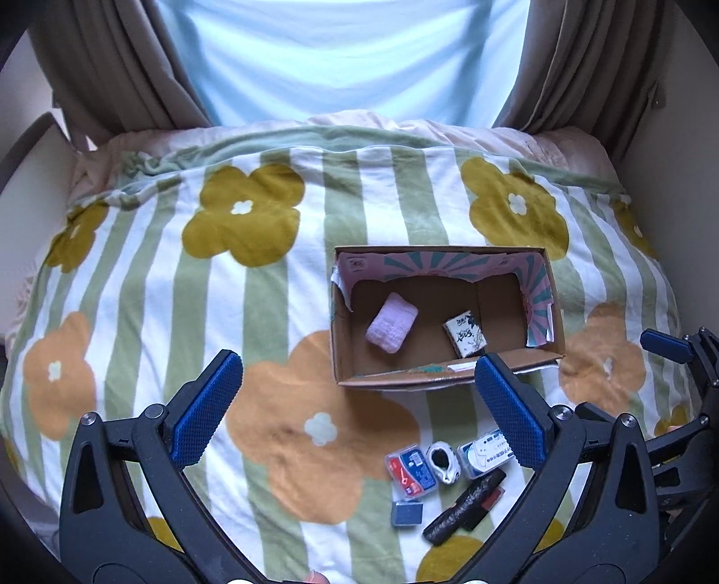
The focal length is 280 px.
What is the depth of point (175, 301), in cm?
40.5
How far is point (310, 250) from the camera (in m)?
0.456
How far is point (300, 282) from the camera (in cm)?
44.3
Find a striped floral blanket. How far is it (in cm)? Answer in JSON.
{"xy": [206, 252], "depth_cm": 44.6}
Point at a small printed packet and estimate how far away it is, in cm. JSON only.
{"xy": [408, 467], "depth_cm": 30.6}
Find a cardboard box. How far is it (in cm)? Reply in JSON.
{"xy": [498, 317], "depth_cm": 41.8}
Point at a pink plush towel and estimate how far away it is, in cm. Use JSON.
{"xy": [388, 331], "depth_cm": 38.2}
